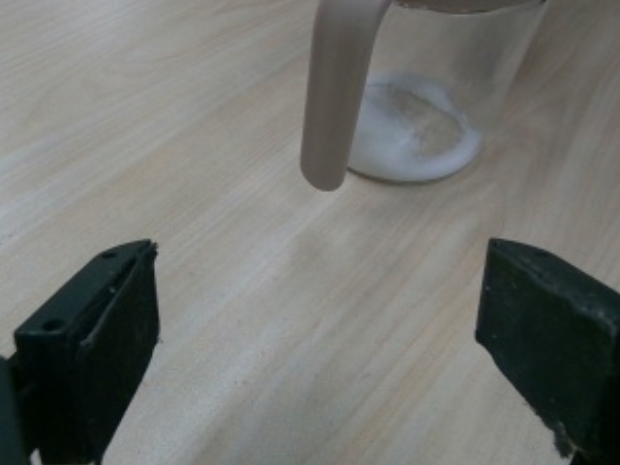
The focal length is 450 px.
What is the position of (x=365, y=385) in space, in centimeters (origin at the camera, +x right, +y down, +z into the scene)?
(1.8, 4.9, 14.4)

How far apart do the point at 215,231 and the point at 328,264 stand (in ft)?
0.15

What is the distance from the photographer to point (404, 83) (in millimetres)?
187

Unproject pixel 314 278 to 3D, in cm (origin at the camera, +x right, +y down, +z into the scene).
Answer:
(0.1, 1.7, 16.7)

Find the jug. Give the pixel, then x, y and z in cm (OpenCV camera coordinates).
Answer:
(454, 48), at (4.9, -6.3, 15.6)

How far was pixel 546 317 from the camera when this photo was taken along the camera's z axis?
7.7 centimetres

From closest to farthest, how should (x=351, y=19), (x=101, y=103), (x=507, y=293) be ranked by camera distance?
(x=507, y=293), (x=351, y=19), (x=101, y=103)

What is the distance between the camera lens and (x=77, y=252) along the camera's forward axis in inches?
6.59

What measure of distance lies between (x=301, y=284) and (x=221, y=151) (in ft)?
0.26

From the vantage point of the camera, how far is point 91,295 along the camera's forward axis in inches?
2.83

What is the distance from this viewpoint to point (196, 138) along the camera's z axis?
0.21 meters

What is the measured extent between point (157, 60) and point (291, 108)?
0.09m

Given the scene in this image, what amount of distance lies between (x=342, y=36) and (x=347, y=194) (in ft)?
0.27

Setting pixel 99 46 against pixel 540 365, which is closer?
pixel 540 365

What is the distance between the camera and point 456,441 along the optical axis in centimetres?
13.5

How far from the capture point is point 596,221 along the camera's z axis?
192 mm

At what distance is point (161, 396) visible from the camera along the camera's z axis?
13.7 cm

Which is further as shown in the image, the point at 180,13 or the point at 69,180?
the point at 180,13

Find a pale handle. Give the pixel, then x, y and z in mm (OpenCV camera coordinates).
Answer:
(338, 87), at (8, -42, 131)
